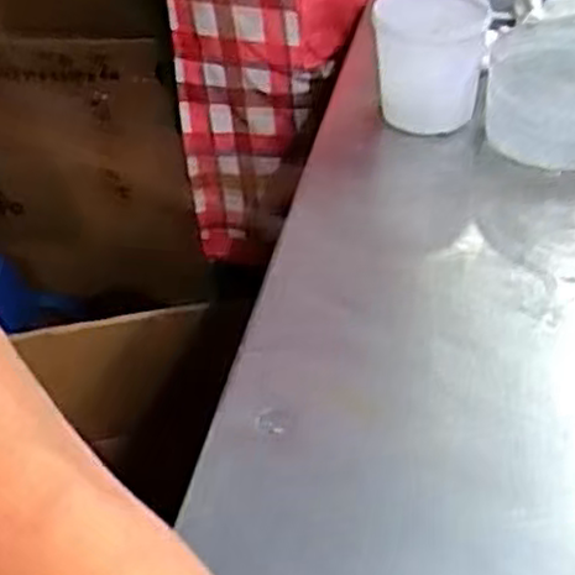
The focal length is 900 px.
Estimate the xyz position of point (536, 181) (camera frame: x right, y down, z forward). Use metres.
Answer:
(0.157, -0.067, 0.568)

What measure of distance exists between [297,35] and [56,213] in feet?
2.572

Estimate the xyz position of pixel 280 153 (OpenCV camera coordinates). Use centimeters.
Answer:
(-0.7, -12.3, 82.8)

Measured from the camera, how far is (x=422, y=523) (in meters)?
0.391

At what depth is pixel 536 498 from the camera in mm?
398

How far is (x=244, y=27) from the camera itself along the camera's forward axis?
2.451ft

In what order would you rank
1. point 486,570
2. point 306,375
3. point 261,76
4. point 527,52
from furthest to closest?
1. point 261,76
2. point 527,52
3. point 306,375
4. point 486,570

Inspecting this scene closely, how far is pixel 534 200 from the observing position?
55.3 centimetres

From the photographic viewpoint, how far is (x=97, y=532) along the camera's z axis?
206 mm

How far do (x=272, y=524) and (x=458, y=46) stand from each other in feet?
1.102

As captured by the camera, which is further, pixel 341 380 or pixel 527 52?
pixel 527 52

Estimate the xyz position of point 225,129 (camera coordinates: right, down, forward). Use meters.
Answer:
(-0.055, -0.142, 0.803)

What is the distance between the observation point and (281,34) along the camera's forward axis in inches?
29.77

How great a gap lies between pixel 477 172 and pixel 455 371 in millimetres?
180

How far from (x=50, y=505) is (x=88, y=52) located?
1.059 m

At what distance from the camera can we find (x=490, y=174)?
57.8 centimetres

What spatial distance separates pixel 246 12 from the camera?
0.734 metres

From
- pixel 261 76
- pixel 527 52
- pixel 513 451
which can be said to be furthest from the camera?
pixel 261 76

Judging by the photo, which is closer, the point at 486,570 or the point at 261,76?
the point at 486,570

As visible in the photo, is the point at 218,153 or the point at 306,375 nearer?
the point at 306,375

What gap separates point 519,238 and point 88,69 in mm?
793

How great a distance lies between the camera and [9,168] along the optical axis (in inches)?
54.64

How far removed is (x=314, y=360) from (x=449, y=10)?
27.1cm
